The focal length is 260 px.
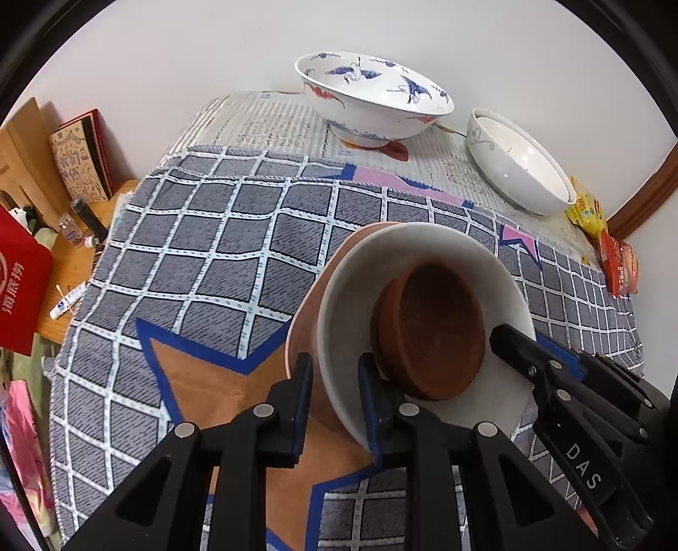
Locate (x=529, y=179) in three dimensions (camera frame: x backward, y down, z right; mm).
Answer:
(-211, -131, 220)

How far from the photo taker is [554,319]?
0.715 ft

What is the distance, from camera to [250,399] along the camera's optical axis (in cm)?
13.6

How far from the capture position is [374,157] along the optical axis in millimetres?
258

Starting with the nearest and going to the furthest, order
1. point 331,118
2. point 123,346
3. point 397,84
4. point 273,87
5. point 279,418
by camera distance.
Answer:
1. point 279,418
2. point 123,346
3. point 331,118
4. point 397,84
5. point 273,87

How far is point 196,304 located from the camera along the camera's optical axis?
0.144 m

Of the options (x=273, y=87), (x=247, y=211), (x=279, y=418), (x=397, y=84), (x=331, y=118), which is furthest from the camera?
(x=273, y=87)

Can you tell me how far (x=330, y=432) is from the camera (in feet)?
0.460

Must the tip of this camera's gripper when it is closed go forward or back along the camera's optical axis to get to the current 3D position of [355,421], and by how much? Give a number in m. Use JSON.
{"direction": "back", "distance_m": 0.039}

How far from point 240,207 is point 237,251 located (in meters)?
0.045

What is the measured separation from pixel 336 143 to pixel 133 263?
9.40 inches

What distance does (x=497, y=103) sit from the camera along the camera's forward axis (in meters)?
0.272

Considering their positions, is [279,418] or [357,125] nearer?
[279,418]

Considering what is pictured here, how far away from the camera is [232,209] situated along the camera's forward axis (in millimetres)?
191

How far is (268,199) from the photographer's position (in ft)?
0.656

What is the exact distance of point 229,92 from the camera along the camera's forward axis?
0.939 ft

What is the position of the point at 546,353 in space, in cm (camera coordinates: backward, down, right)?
(-9.4, 2.9, 10.3)

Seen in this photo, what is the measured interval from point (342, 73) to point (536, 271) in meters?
0.348

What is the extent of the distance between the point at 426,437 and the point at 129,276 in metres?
0.208

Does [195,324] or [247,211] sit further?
[247,211]

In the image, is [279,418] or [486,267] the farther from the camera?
[486,267]

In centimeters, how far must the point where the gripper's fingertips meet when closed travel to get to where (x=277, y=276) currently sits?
6.8

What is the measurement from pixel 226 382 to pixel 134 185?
21.69 inches

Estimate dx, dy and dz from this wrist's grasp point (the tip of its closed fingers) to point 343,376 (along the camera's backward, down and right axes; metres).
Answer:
(0.024, -0.001, 0.004)

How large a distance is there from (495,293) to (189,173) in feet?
0.883

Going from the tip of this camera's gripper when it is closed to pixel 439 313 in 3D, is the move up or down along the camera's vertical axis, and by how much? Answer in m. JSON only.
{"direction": "up", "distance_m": 0.025}

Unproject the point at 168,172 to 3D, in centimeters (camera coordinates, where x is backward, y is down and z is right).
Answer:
(-19.4, -11.8, -16.1)
